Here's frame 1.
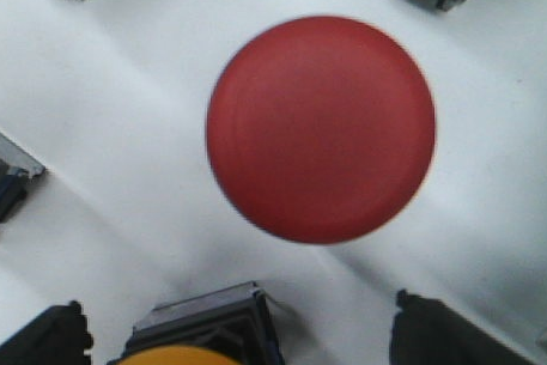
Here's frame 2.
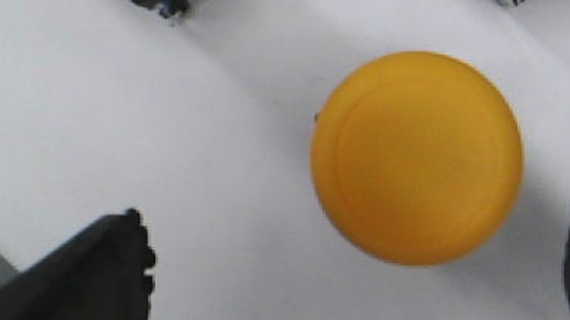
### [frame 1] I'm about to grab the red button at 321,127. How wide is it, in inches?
The real-world width of the red button at 321,127 is close to 1.5 inches.

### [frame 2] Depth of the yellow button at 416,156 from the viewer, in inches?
Seen from the camera, the yellow button at 416,156 lies at a depth of 5.0 inches.

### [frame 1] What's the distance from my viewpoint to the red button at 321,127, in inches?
The range from the camera to the red button at 321,127 is 3.8 inches.

